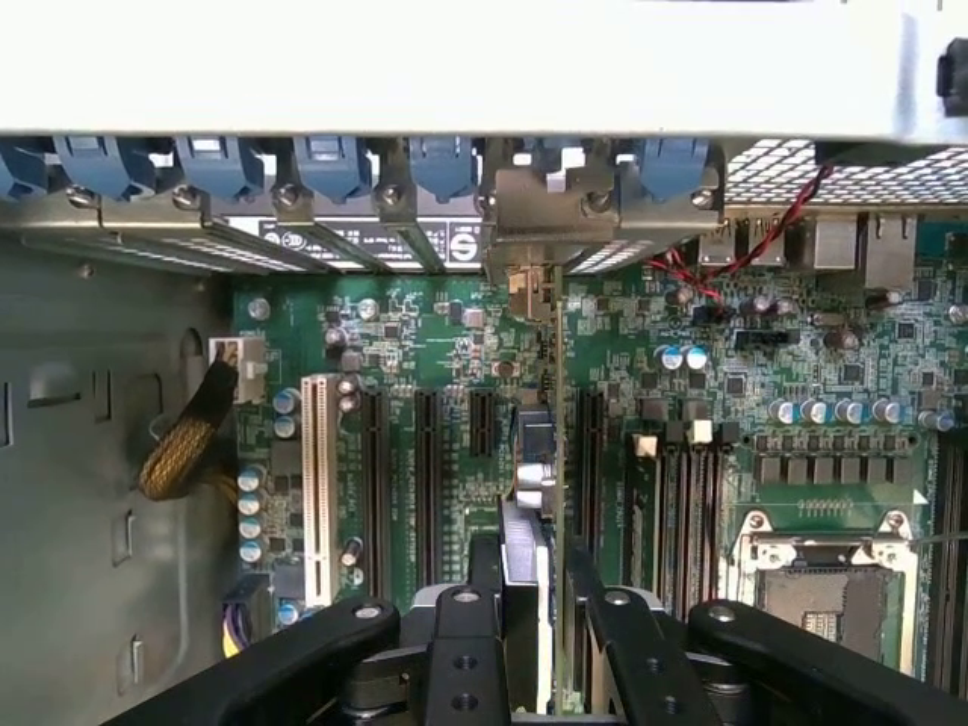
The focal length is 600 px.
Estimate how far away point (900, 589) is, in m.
0.235
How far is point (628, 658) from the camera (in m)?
0.084
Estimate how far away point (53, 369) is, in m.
0.143
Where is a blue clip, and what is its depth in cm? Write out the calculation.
Pixel: (223, 167)
Edges: (182, 168), (263, 168)
Apparent size = 263 − 182 = 81 px
Actual size ≈ 1.4 cm
Depth = focal length × actual size / apparent size = 600 × 1.4 / 81 = 10.4 cm
